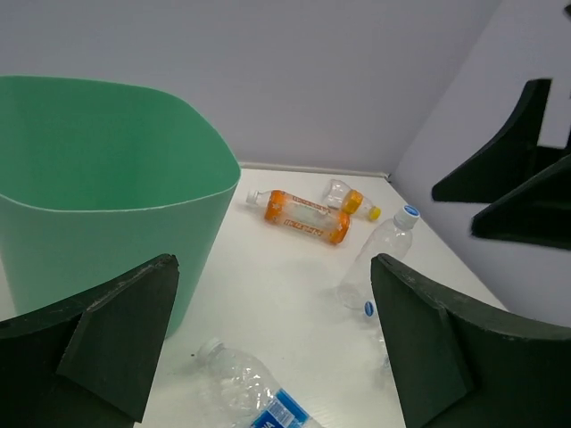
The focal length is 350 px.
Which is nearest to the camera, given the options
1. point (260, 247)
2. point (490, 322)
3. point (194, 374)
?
point (490, 322)

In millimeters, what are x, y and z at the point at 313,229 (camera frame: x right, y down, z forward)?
(52, 21, 712)

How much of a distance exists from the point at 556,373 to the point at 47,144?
0.46m

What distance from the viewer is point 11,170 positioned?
1.143 ft

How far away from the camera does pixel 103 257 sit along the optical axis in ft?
0.89

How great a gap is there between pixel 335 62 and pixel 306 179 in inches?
11.23

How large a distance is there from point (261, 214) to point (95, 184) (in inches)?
13.64

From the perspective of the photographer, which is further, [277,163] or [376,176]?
[376,176]

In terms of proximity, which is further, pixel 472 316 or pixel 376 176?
pixel 376 176

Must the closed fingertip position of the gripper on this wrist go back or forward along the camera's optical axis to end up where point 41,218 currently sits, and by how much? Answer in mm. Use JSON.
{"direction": "forward", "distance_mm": 79}

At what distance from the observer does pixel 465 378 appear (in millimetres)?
73

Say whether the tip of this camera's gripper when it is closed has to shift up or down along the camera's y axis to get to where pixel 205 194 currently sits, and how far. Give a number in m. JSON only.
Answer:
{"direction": "up", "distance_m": 0.044}

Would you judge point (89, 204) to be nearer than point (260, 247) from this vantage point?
Yes

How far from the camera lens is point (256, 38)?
689mm

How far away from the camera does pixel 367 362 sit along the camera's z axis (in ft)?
1.77

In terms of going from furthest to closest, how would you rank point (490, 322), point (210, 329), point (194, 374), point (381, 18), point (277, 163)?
1. point (277, 163)
2. point (381, 18)
3. point (210, 329)
4. point (194, 374)
5. point (490, 322)

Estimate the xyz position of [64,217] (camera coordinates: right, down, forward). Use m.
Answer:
(-0.149, -0.001, 0.231)

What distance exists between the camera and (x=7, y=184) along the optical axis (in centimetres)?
34.2

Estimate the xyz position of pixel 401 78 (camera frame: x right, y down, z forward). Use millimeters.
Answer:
(292, -365, 897)

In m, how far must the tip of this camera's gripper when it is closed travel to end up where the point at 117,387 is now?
0.07

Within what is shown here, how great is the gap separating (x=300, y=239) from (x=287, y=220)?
0.05 m

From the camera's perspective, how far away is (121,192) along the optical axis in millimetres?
459

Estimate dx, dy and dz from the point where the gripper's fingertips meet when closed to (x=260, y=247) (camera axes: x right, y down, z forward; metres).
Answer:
(-0.045, 0.036, 0.500)

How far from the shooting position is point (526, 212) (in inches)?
7.60

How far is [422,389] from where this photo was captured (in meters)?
0.10

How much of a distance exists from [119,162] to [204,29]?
1.151 feet

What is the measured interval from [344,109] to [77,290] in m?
0.77
